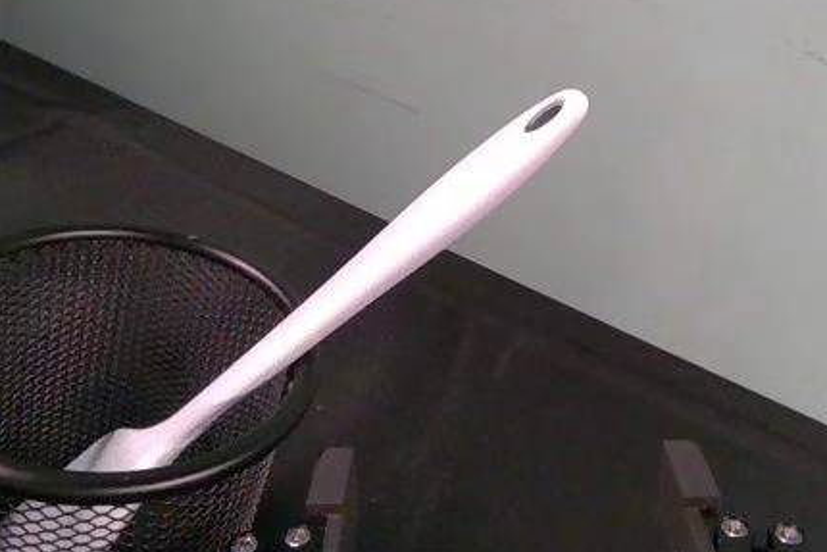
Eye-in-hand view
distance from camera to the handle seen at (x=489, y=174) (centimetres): 17.7
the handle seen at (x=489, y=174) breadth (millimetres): 12
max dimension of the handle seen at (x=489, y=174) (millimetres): 134
